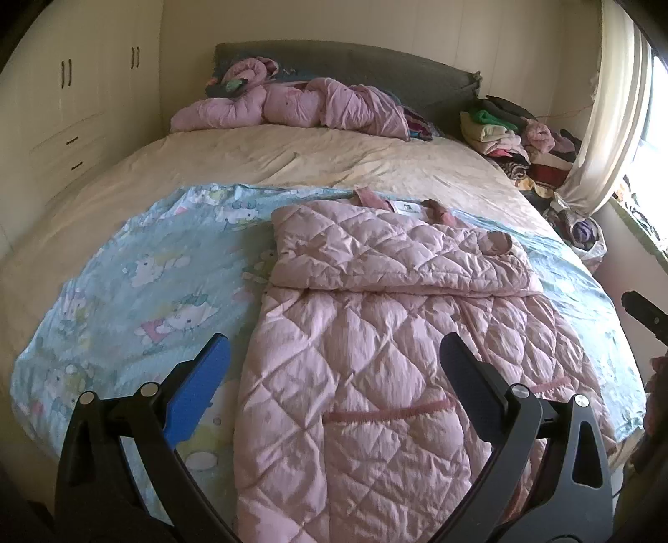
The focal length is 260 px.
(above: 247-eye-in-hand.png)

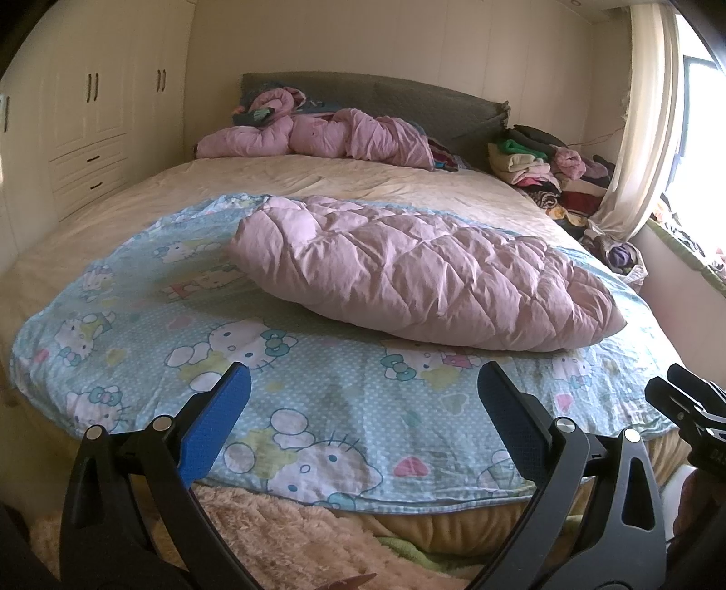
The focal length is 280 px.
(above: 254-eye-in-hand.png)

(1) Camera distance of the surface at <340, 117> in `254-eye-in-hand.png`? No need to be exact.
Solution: 138 centimeters
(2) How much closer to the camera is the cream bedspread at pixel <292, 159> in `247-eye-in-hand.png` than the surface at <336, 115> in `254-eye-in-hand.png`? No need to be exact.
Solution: 58 centimeters
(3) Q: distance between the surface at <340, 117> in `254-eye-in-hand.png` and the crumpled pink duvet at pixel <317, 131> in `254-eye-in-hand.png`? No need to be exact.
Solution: 17 centimeters
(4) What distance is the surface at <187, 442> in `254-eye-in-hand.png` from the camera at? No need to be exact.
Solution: 6 centimeters
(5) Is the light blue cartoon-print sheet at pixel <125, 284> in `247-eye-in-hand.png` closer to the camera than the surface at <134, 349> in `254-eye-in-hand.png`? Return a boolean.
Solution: False
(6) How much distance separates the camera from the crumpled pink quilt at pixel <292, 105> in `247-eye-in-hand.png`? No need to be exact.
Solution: 117 centimeters
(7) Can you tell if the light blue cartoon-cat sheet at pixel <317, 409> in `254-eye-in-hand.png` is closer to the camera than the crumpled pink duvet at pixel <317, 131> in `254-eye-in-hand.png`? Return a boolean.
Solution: True
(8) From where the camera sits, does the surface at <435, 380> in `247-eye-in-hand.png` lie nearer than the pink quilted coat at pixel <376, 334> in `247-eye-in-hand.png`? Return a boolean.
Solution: True
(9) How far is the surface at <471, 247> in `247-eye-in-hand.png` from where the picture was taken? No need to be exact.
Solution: 41 centimeters
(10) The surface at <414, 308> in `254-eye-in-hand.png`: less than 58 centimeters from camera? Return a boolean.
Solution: True
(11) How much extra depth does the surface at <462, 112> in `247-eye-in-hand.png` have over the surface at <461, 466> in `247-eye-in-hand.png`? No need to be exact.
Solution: 143 centimeters
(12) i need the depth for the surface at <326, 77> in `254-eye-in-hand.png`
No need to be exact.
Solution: 174 centimeters
